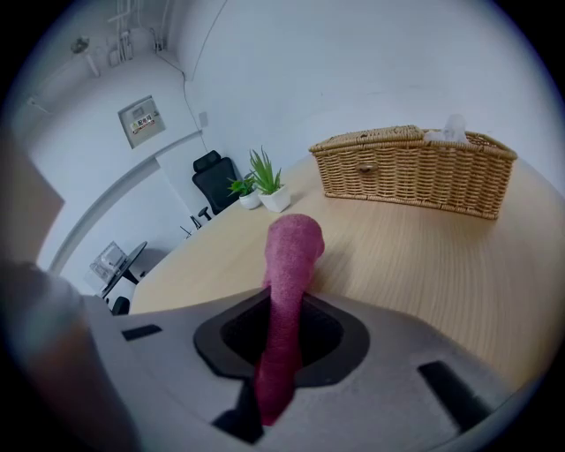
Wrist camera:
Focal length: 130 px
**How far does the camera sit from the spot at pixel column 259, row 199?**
13.7 inches

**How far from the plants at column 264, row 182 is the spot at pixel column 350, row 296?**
9.2 inches

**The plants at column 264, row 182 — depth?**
10.1 inches

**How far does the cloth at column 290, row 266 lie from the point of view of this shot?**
3.6 inches

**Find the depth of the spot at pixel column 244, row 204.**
13.8 inches

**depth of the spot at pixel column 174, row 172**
54.9 inches

